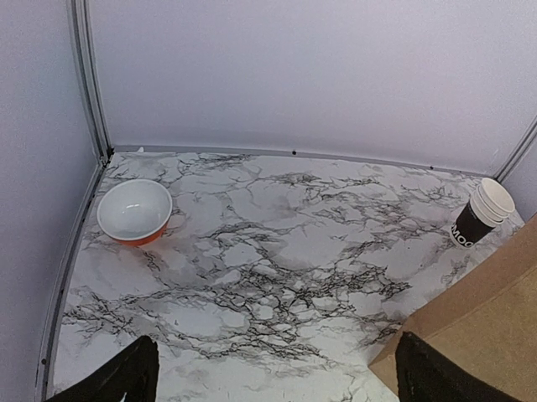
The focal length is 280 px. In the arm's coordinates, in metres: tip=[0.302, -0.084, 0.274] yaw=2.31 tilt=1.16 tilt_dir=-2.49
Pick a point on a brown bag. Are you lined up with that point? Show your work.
Brown bag: pixel (480, 322)
Spot straight below the gripper: (238, 394)
Offset right in the image ≈ 0.182 m
Offset up in the image ≈ 0.023 m
Image right, in the arm's axes = (cos(yaw), sin(yaw)) = (cos(2.31), sin(2.31)) = (-0.674, 0.739)
Image up, in the arm's axes = (-sin(yaw), cos(yaw)) = (-0.739, -0.674)
Move = offset right × image right + offset up × image up = 0.182 × (-0.674, 0.739) + 0.023 × (-0.739, -0.674) = (-0.140, 0.119) m
Goal = tip + move = (0.302, -0.084) + (-0.140, 0.119) = (0.162, 0.035) m
Distance to move = √((-0.140)² + 0.119²) = 0.184 m
Lined up (within 0.02 m)? 0.184 ≥ 0.02, so no
